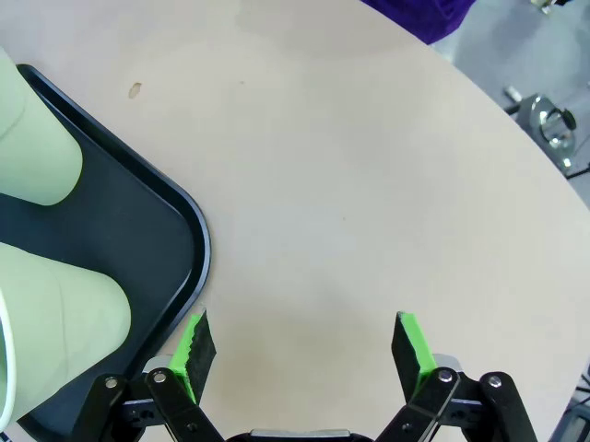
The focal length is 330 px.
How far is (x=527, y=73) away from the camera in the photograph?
1.499 m

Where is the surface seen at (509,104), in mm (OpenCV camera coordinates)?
(1106, -666, 1414)

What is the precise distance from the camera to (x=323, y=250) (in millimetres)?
257

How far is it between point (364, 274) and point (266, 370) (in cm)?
10.6

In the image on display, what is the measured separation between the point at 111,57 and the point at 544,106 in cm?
133.4

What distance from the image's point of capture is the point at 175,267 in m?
0.236

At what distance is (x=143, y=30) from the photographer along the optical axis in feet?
0.870

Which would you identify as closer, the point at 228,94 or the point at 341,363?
the point at 341,363

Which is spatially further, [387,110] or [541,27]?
[541,27]

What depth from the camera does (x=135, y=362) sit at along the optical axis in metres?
0.220

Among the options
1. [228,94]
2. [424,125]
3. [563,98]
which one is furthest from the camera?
[563,98]

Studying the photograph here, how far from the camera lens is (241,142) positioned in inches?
10.26

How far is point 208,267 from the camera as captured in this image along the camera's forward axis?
0.237 meters

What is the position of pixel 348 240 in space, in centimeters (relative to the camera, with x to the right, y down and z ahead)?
(4.0, 0.7, 26.0)

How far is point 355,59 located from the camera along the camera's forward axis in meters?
0.289

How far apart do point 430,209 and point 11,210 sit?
37.6 centimetres

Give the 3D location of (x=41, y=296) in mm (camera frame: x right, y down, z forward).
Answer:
(-107, 27, 109)

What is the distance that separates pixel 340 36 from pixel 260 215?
0.199 m

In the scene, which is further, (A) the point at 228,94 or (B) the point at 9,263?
(A) the point at 228,94

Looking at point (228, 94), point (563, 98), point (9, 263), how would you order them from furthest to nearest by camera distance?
point (563, 98) → point (228, 94) → point (9, 263)

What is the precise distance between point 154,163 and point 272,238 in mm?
113

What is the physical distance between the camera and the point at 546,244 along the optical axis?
29.2cm

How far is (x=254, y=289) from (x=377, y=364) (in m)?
0.114
